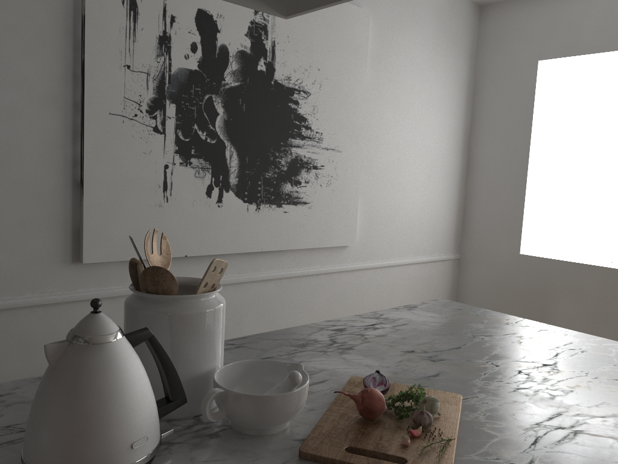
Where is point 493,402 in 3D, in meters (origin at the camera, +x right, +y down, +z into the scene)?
(0.35, 0.33, 1.03)

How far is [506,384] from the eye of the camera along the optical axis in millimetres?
1124

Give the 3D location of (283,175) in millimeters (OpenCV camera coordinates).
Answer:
(-130, -285, 2707)

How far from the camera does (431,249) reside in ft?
12.1

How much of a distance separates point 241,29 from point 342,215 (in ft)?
3.69

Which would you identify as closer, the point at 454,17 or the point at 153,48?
the point at 153,48

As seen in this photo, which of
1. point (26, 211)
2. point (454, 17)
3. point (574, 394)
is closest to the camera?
point (574, 394)

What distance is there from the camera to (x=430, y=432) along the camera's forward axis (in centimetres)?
87

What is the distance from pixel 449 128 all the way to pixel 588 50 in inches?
36.5

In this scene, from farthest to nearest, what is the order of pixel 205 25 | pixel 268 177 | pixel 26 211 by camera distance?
1. pixel 268 177
2. pixel 205 25
3. pixel 26 211

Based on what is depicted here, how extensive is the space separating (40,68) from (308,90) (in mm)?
1270

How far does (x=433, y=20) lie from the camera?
3.42 metres

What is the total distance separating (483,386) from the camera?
1104mm

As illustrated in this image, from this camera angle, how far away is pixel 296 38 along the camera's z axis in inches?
105

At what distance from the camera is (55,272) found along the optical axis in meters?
2.08

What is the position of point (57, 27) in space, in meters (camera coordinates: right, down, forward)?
(-0.93, -0.76, 1.98)

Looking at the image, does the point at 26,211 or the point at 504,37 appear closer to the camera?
the point at 26,211

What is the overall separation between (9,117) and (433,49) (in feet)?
8.33

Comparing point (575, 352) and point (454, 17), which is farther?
point (454, 17)

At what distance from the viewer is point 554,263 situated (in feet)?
11.2

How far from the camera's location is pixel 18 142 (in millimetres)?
1938

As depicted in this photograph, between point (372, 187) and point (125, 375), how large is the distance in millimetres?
2639

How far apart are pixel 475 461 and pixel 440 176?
119 inches
